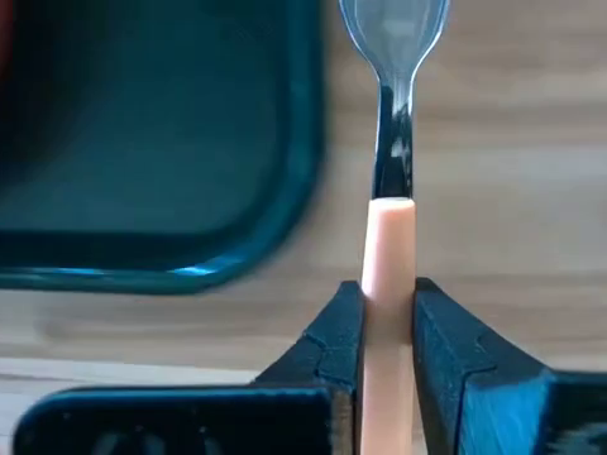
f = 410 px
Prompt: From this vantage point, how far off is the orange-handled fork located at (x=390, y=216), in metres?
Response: 0.091 m

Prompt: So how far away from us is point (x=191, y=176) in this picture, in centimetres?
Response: 18.5 cm

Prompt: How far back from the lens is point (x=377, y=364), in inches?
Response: 3.6 in

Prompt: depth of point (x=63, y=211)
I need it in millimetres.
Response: 204 mm

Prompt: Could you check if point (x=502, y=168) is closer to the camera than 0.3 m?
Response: yep

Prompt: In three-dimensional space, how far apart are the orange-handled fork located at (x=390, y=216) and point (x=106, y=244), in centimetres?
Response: 15.6 cm

